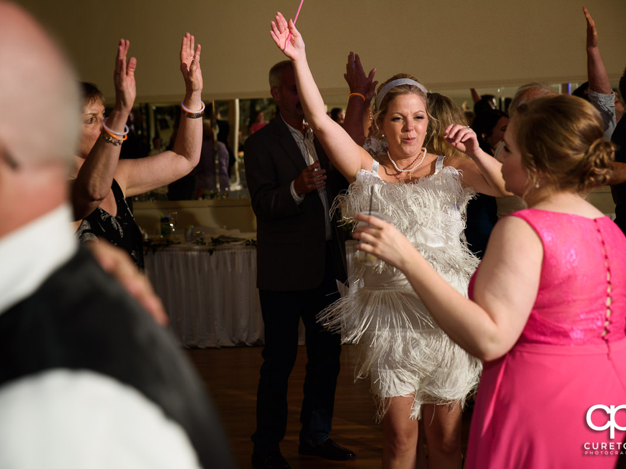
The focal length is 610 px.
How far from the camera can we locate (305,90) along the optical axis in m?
2.16

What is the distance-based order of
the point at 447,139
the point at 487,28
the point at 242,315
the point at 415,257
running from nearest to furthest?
the point at 415,257 → the point at 447,139 → the point at 242,315 → the point at 487,28

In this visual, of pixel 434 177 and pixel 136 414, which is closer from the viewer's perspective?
pixel 136 414

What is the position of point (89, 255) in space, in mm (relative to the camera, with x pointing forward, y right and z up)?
(518, -191, -18)

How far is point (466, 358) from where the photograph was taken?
229cm

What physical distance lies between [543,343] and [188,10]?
634 cm

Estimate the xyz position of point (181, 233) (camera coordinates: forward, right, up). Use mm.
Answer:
(6507, -1403, 6)

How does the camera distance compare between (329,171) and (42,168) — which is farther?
(329,171)

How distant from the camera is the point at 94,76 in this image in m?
6.86

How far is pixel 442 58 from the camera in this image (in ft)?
22.0

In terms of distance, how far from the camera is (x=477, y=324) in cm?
134

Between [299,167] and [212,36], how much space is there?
426 centimetres

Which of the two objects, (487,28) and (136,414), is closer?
(136,414)

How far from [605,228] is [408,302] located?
91 centimetres

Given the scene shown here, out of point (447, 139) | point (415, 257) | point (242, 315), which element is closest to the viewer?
point (415, 257)

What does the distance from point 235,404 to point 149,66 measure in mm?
4385

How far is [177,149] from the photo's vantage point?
91.2 inches

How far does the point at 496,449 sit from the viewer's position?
1483 mm

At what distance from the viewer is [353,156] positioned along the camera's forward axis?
2305mm

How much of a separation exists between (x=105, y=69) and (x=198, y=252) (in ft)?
9.62

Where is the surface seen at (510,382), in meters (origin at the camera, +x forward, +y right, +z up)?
(1.48, 0.48, -0.36)

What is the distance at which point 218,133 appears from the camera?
277 inches

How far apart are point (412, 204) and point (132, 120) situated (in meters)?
5.40
